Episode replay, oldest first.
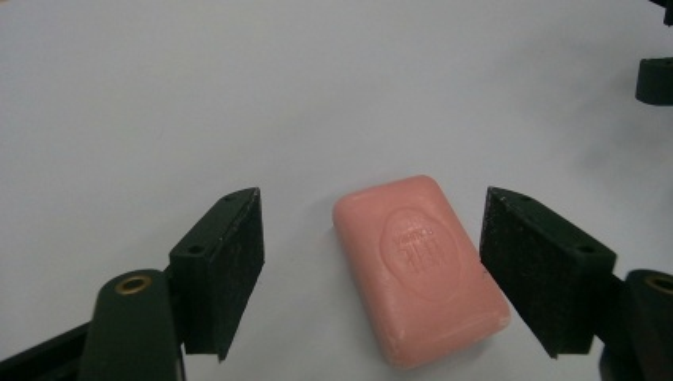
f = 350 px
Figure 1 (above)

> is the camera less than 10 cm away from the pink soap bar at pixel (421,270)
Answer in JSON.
{"result": false}
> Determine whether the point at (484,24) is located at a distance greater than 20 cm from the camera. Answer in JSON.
{"result": true}
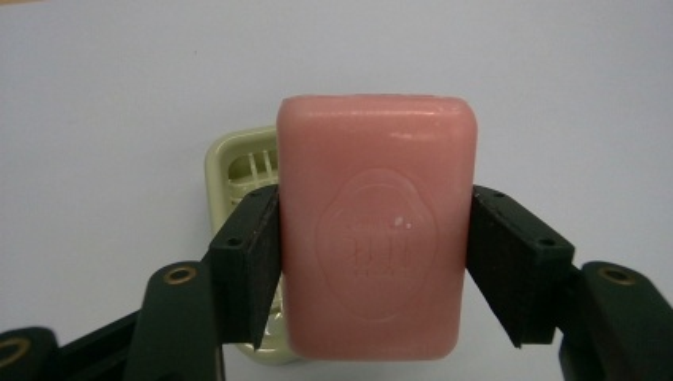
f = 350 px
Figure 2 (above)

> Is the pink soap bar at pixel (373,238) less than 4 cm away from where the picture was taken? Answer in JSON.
{"result": false}
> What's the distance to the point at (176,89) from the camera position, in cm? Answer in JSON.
{"result_cm": 24.9}
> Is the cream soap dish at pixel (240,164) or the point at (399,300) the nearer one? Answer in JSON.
{"result": "point at (399,300)"}
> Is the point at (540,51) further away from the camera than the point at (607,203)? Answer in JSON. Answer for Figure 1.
{"result": true}
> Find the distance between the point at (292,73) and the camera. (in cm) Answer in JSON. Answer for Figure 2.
{"result_cm": 26.5}
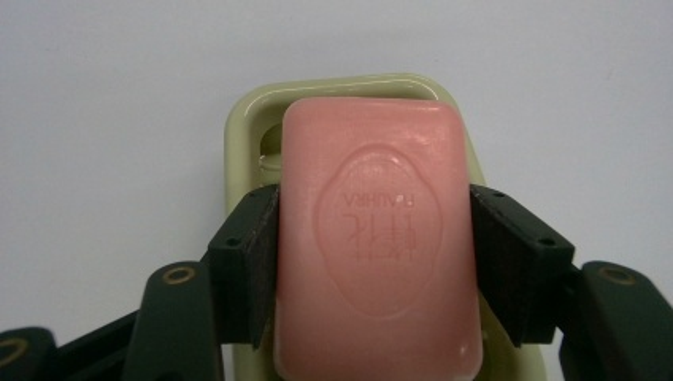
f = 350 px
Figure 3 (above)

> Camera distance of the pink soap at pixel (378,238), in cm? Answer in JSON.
{"result_cm": 8.1}
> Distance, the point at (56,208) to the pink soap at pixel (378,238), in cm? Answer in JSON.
{"result_cm": 13.3}
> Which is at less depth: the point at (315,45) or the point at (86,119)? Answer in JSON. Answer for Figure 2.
{"result": "point at (86,119)"}
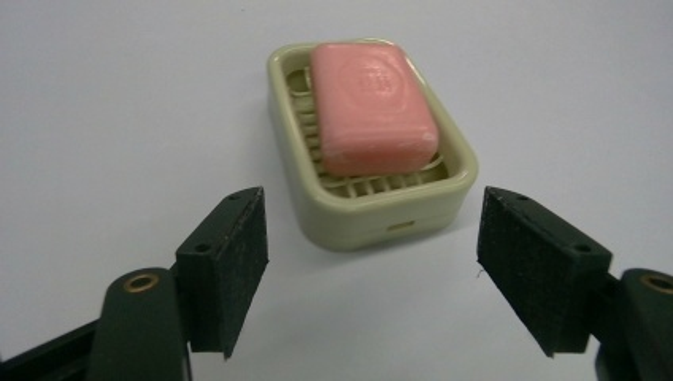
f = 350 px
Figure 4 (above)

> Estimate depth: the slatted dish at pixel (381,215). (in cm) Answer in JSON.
{"result_cm": 15.0}
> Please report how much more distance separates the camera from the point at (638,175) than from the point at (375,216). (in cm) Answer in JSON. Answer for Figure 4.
{"result_cm": 6.0}
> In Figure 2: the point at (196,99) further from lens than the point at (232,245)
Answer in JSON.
{"result": true}
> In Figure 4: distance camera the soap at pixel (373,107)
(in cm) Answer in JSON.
{"result_cm": 15.8}
